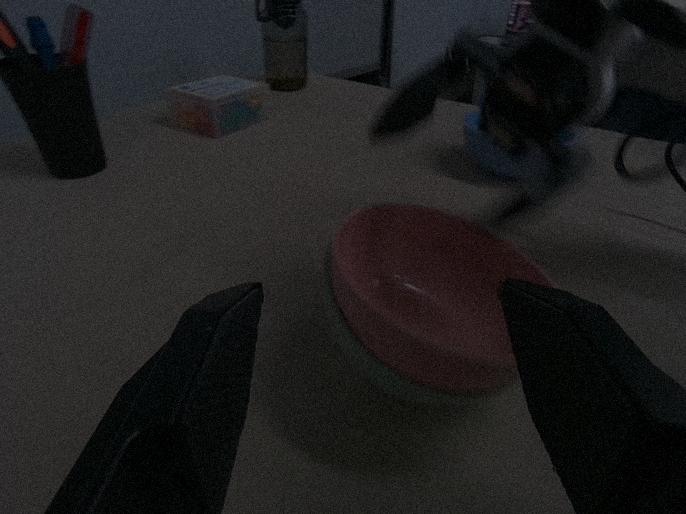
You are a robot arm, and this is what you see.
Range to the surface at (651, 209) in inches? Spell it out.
eighteen inches
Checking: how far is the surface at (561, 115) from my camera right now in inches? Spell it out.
nine inches
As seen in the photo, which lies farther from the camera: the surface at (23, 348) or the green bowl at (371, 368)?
the surface at (23, 348)
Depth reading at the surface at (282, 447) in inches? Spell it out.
nine inches
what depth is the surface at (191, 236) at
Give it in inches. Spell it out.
fifteen inches
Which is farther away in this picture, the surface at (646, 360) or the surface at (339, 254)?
the surface at (339, 254)
